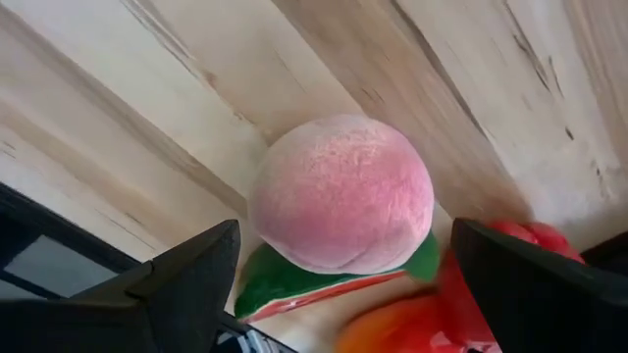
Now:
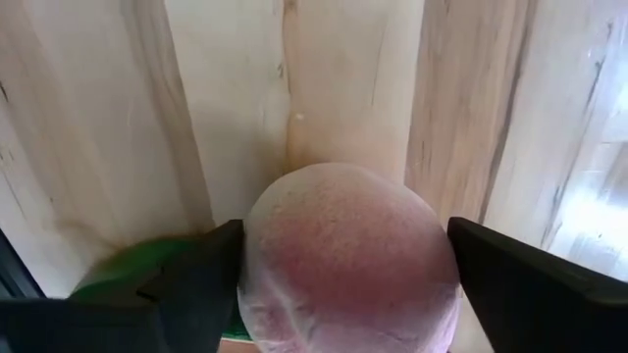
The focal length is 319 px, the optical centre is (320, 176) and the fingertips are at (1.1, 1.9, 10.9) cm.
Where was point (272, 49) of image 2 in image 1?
[223, 108]
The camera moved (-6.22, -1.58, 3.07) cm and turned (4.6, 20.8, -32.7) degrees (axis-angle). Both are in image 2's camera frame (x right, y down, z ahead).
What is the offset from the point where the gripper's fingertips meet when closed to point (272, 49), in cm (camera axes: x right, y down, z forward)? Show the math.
Match in image 1: (223, 108)
Lens distortion: small
Without the rotation = (223, 108) rotated by (-4.6, -20.8, 32.7) degrees = (143, 41)
Shift in x = 143 - 272 = -129 px
Pixels from centre = 143 - 320 = -177 px
Depth = (focal length × move right - pixels from centre × move ahead) / shift = (319 × (-6.22) - (-177) × 3.07) / (-129) = (-1984.18 - (-543.39)) / (-129) = -1440.79 / (-129) = 11.2 cm
Right of the camera = (x - centre x) × depth / focal length = (272 - 320) × 11.2 / 319 = -1.7 cm
Down from the camera = (y - centre y) × depth / focal length = (49 - 176) × 11.2 / 319 = -4.5 cm
Offset = (right, down, depth) - fingertips = (-1.7, -4.5, 11.2) - (1.1, 1.9, 10.9) = (-2.8, -6.4, 0.3) cm
Between the fingers? no
